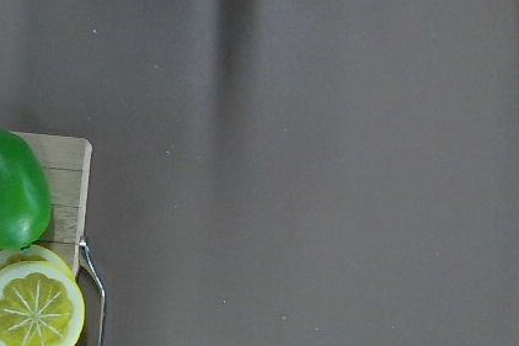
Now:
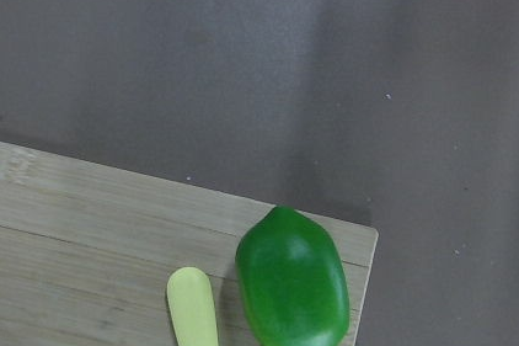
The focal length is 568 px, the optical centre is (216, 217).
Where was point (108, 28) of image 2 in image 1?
out of view
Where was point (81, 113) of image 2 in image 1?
out of view
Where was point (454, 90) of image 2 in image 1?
[149, 18]
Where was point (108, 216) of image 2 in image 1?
out of view
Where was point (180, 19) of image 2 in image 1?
out of view
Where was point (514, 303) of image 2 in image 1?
[219, 187]
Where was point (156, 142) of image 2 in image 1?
out of view
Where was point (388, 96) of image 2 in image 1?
[94, 30]
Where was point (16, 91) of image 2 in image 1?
out of view
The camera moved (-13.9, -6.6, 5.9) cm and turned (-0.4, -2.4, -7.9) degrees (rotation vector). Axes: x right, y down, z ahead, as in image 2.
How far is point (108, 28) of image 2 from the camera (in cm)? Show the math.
Match in image 1: out of view, so can't triangulate
Depth ≈ 31.0 cm
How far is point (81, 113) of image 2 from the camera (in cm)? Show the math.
Match in image 1: out of view, so can't triangulate
Depth ≈ 30.7 cm
